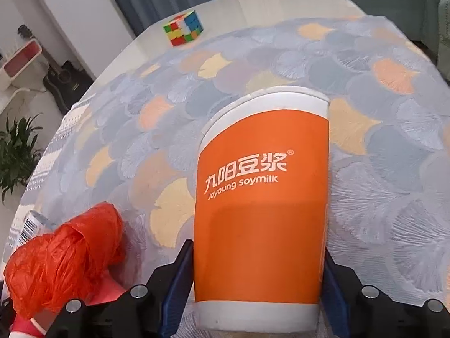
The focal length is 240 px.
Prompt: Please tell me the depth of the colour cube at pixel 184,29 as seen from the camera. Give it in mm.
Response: 380 mm

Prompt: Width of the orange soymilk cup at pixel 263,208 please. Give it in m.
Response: 0.060 m

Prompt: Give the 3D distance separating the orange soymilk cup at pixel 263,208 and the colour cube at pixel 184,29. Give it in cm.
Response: 46.2 cm

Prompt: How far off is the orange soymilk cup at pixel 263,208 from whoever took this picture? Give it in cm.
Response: 8.8 cm

